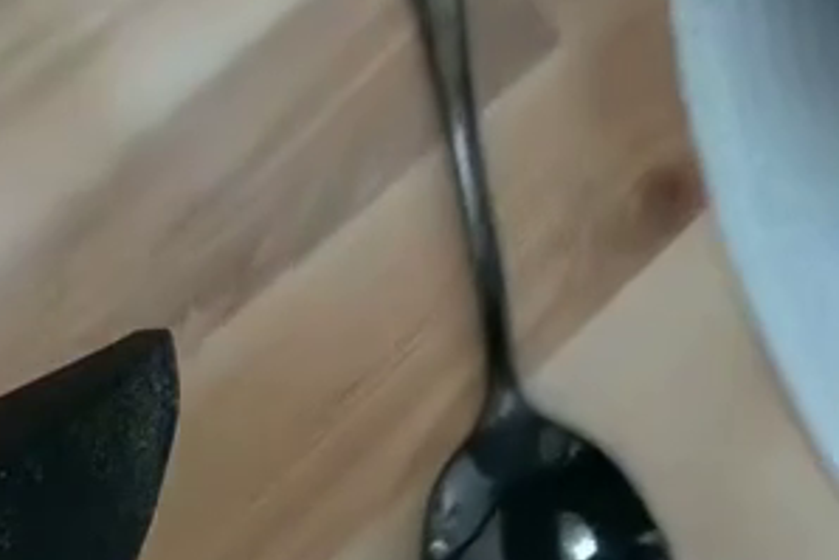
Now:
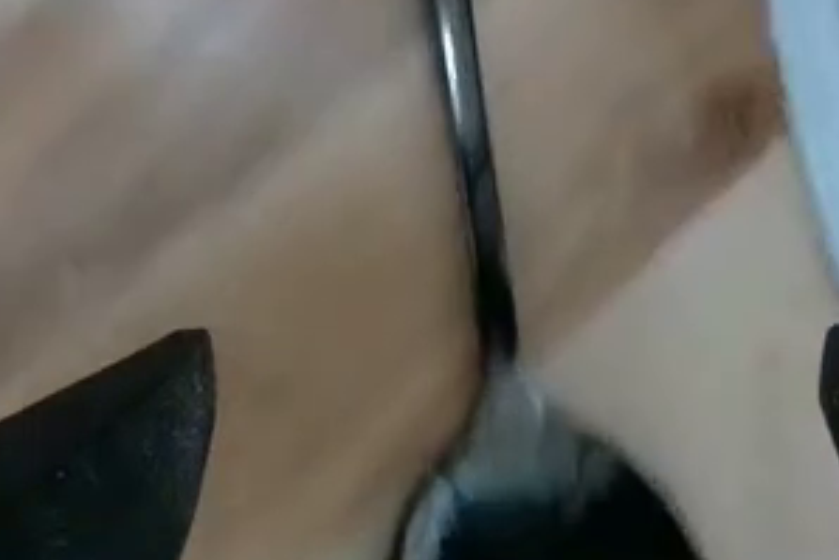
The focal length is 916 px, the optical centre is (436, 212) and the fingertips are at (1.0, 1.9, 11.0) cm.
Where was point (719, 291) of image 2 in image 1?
[660, 324]
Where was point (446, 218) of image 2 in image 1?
[456, 271]
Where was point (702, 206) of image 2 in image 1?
[646, 263]
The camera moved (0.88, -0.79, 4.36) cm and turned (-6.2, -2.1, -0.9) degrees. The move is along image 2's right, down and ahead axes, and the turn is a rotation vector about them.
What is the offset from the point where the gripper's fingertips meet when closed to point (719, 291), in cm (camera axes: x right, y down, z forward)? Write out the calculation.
Match in image 1: (660, 324)
Lens distortion: small
Without the rotation = (660, 324) rotated by (6.2, 2.1, 0.9) degrees = (693, 229)
Disparity in y = 229 - 291 = -62 px
Pixels from centre = 229 - 212 = 17 px
Depth = (focal length * move down - pixels from centre * move ahead) / disparity = (916 * (-0.79) - 17 * 4.36) / (-62) = (-723.64 - 74.12) / (-62) = -797.76 / (-62) = 12.9 cm
Right of the camera = (x - centre x) * depth / focal length = (719 - 436) * 12.9 / 916 = 4.0 cm
Down from the camera = (y - centre y) * depth / focal length = (291 - 212) * 12.9 / 916 = 1.1 cm
From the fingertips = (right, down, depth) - fingertips = (4.0, 1.1, 12.9) - (1.0, 1.9, 11.0) = (3.0, -0.8, 1.9) cm
Between the fingers? no
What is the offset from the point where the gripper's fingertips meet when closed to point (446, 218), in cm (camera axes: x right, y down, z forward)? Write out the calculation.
Match in image 1: (456, 271)
Lens distortion: small
Without the rotation = (456, 271) rotated by (6.2, 2.1, 0.9) degrees = (489, 172)
Disparity in y = 172 - 218 = -46 px
Pixels from centre = 172 - 212 = -40 px
Depth = (focal length * move down - pixels from centre * move ahead) / disparity = (916 * (-0.79) - (-40) * 4.36) / (-46) = (-723.64 - (-174.4)) / (-46) = -549.24 / (-46) = 11.9 cm
Right of the camera = (x - centre x) * depth / focal length = (446 - 436) * 11.9 / 916 = 0.1 cm
Down from the camera = (y - centre y) * depth / focal length = (218 - 212) * 11.9 / 916 = 0.1 cm
From the fingertips = (right, down, depth) - fingertips = (0.1, 0.1, 11.9) - (1.0, 1.9, 11.0) = (-0.9, -1.8, 0.9) cm
Between the fingers? no
